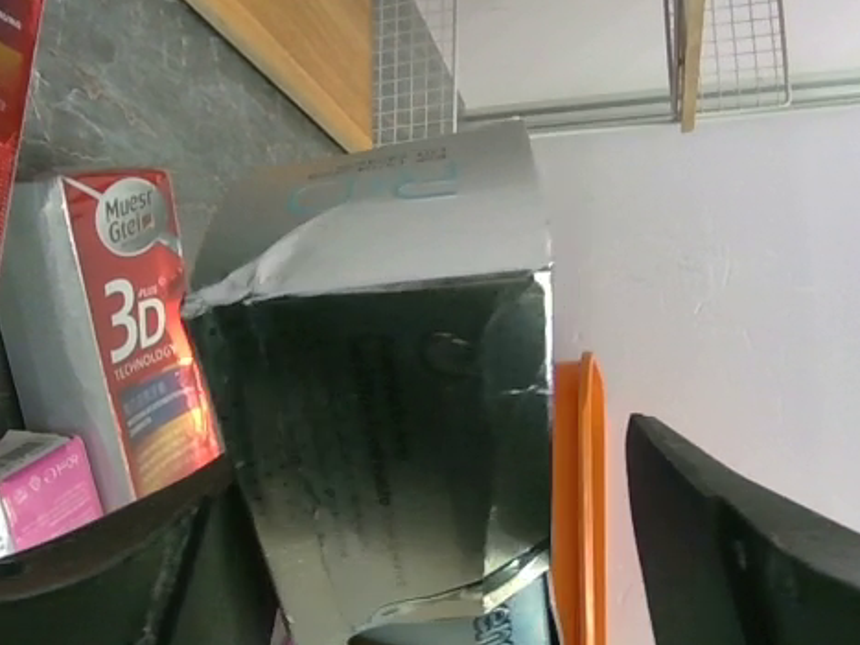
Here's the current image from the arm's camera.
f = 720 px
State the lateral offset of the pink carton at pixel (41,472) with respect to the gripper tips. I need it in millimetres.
left by 132 mm
